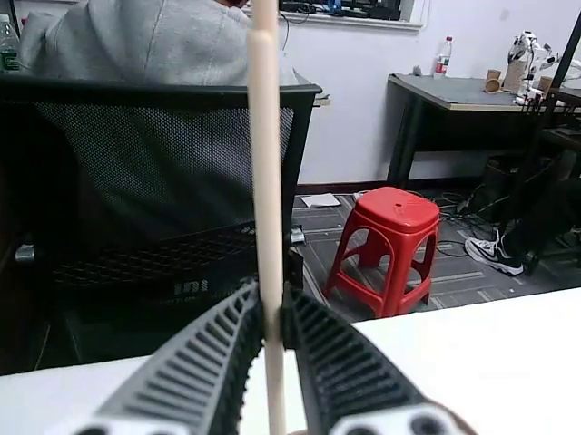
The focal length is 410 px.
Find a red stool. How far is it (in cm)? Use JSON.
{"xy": [390, 213], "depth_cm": 142.0}
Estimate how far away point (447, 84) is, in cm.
209.4
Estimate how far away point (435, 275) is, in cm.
185.7
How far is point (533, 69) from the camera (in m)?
1.951
